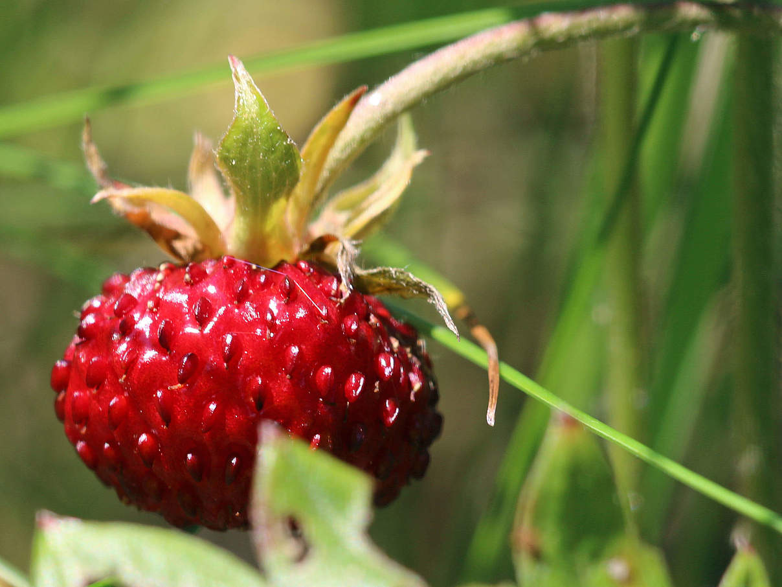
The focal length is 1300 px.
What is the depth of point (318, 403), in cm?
4.1
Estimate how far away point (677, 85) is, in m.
0.061
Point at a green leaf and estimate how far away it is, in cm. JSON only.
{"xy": [257, 172], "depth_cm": 4.3}
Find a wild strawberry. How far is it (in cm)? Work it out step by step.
Location: (250, 328)
Edge pixels: (149, 508), (360, 89)
Span in pixels = sqrt((360 - 149)^2 + (508 - 89)^2) = 469 px
Real span ≈ 1.5 cm
Depth = focal length * real span / span in pixels = 1300 * 1.5 / 469 = 4.2 cm
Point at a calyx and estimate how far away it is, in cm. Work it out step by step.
Location: (274, 196)
Edge pixels: (89, 168), (390, 215)
Span in pixels = sqrt((390 - 89)^2 + (215 - 168)^2) = 305 px
Real span ≈ 1.1 cm
Depth = focal length * real span / span in pixels = 1300 * 1.1 / 305 = 4.7 cm
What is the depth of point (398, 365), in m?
0.043
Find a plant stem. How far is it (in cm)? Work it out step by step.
Location: (623, 254)
Edge pixels: (619, 39), (627, 516)
Span in pixels = sqrt((627 - 619)^2 + (516 - 39)^2) = 477 px
Real span ≈ 2.0 cm
Depth = focal length * real span / span in pixels = 1300 * 2.0 / 477 = 5.5 cm
